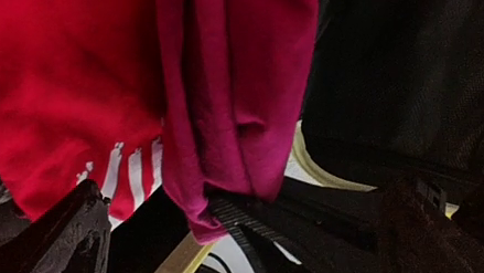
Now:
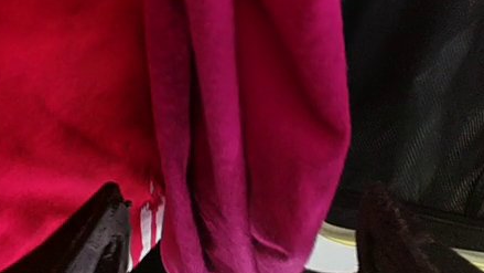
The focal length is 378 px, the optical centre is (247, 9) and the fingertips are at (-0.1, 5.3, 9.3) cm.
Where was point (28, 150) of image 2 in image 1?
[50, 69]
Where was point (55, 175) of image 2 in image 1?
[74, 96]
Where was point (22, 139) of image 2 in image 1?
[45, 58]
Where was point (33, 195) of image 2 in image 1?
[53, 113]
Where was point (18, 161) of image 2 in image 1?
[41, 79]
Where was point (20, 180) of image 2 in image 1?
[42, 97]
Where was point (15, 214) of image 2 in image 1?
[37, 131]
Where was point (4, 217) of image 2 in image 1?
[27, 132]
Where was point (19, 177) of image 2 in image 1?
[41, 94]
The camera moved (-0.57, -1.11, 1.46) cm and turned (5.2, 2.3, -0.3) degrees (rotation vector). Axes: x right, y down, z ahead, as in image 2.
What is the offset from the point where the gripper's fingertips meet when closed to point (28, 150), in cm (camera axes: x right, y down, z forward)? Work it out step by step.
Same point in image 1: (50, 69)
Lens distortion: too large to triangulate
Depth ≈ 8.4 cm
Right of the camera ≈ -5.8 cm
Down from the camera ≈ 3.7 cm
From the fingertips = (right, down, depth) - fingertips = (-5.8, 3.7, 8.4) - (-0.1, 5.3, 9.3) = (-5.7, -1.6, -0.9) cm
Between the fingers? no
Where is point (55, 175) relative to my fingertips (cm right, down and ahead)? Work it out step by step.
Same point in image 1: (74, 96)
Lens distortion: too large to triangulate
Depth ≈ 9.5 cm
Right of the camera ≈ -5.7 cm
Down from the camera ≈ 4.9 cm
From the fingertips = (right, down, depth) - fingertips = (-5.7, 4.9, 9.5) - (-0.1, 5.3, 9.3) = (-5.6, -0.4, 0.2) cm
Between the fingers? no
